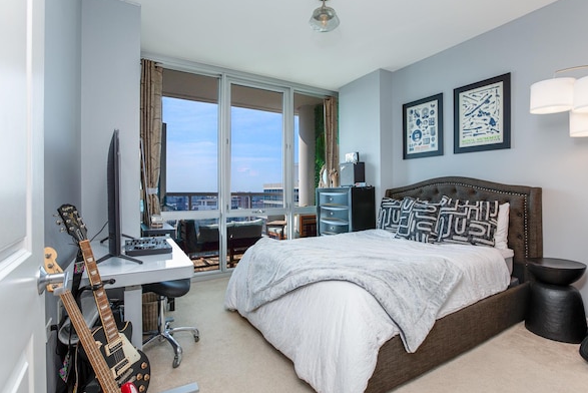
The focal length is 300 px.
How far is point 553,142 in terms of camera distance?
2618mm

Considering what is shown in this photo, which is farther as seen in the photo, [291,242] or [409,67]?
[409,67]

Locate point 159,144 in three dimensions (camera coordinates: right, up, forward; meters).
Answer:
(-1.64, 0.63, 3.71)

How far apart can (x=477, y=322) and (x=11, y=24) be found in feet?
8.96

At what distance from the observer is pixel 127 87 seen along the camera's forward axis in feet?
8.69

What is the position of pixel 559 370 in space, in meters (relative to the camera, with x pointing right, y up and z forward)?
(1.69, -1.11, 1.90)

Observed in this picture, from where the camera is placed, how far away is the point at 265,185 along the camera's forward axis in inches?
180

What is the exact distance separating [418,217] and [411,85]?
6.24 ft

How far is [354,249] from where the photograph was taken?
2.64m

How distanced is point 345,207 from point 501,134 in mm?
1924

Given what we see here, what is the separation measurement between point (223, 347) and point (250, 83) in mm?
3457

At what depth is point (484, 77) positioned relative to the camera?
3136 mm

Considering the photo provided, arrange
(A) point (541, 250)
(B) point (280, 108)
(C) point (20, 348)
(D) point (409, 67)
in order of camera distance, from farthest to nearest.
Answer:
(B) point (280, 108) → (D) point (409, 67) → (A) point (541, 250) → (C) point (20, 348)

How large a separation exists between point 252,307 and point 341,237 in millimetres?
1288

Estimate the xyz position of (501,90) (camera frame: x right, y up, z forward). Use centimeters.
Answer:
(210, 107, 297)

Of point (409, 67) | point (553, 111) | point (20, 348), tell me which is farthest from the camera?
point (409, 67)

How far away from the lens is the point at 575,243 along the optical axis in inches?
98.7

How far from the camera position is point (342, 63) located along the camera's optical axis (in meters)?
3.92

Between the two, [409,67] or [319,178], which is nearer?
[409,67]

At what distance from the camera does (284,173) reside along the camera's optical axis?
4691 mm

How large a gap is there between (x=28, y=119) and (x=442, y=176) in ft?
12.3

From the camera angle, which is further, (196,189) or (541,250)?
(196,189)

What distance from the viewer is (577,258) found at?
2.50 metres
